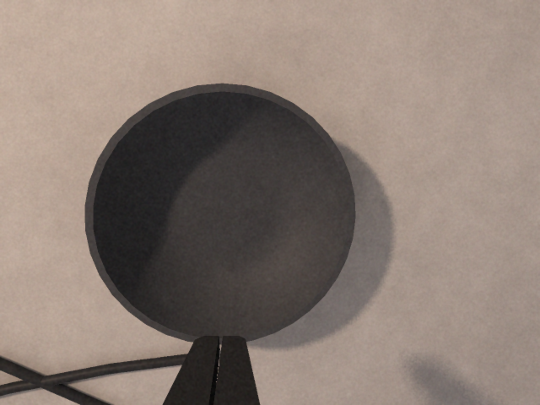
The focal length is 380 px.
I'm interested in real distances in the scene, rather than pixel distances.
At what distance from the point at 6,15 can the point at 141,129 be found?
0.240 feet

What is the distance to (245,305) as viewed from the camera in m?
0.178

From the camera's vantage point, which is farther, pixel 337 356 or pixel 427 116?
pixel 337 356

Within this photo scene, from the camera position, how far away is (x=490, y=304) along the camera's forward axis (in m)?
0.217

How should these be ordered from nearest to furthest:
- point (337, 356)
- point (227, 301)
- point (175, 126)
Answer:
point (175, 126) → point (227, 301) → point (337, 356)

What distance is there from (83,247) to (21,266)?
2.8 centimetres

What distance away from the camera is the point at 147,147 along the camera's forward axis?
6.20 inches

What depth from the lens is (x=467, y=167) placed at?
0.198 metres

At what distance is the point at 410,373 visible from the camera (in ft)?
0.718

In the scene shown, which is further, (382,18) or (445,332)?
(445,332)

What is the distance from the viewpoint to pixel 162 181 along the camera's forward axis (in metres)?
0.171

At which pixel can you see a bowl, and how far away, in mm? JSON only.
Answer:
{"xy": [219, 213], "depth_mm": 179}

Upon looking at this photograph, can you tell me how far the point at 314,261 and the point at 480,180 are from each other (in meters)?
0.101

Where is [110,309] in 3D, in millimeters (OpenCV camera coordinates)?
(-77, 52, 185)

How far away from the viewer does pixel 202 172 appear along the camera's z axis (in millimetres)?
174

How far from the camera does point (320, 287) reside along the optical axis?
0.168 meters

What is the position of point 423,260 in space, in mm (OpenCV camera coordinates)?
(83, 31, 205)

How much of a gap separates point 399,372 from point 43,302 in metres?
0.191
